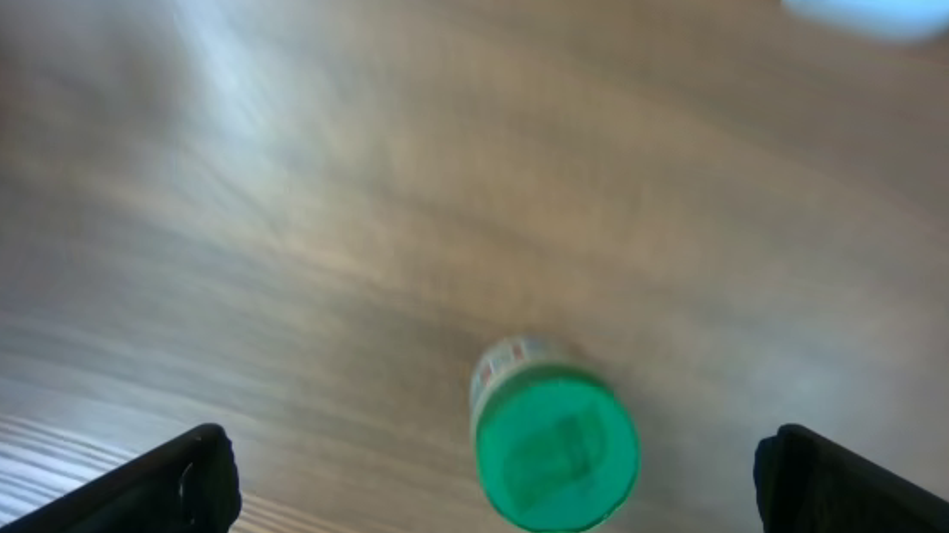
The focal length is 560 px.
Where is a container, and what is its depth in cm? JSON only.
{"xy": [551, 425], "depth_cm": 22.3}
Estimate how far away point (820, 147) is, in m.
0.316
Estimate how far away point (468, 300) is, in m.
0.304
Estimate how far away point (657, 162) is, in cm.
30.8
